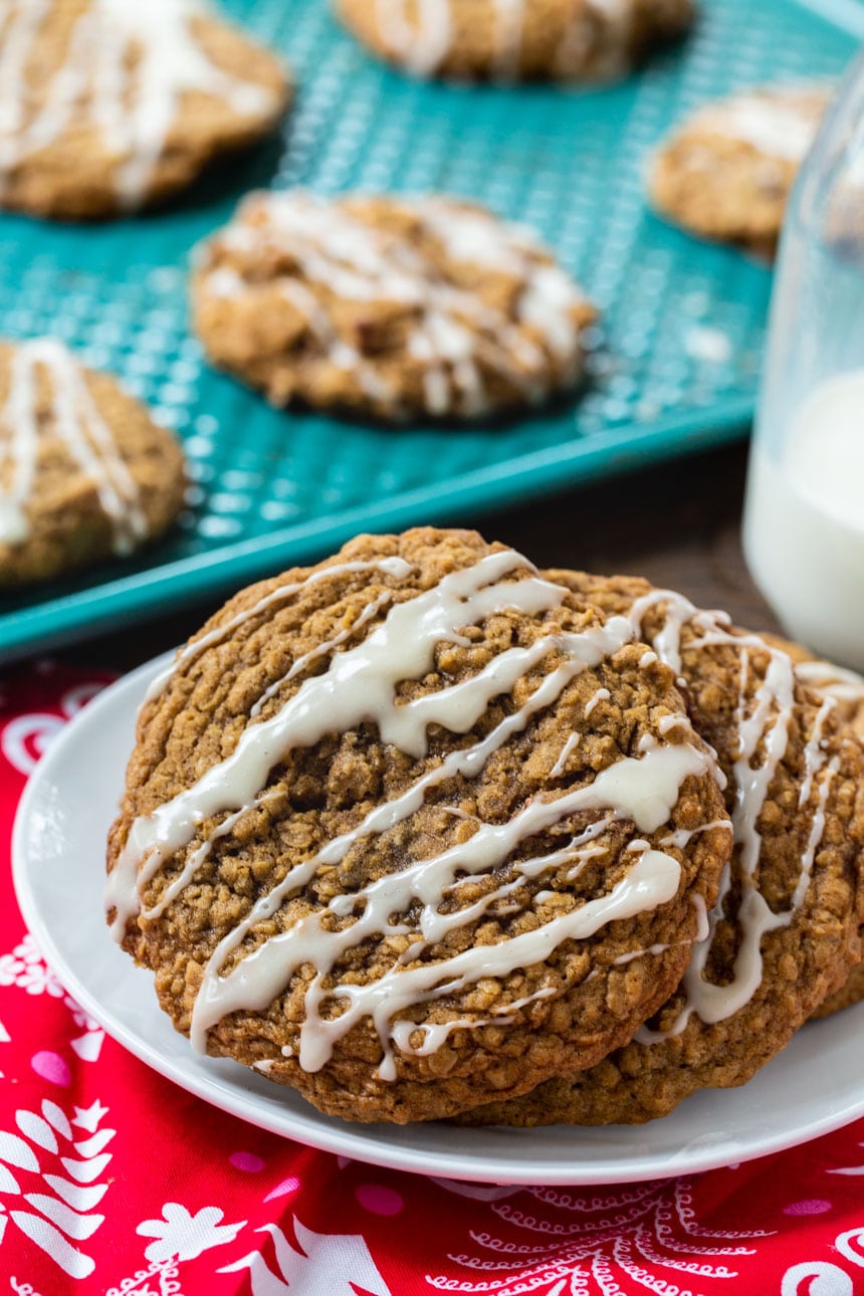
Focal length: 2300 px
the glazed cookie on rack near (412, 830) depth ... 338 mm
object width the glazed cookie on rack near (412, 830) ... 90 mm
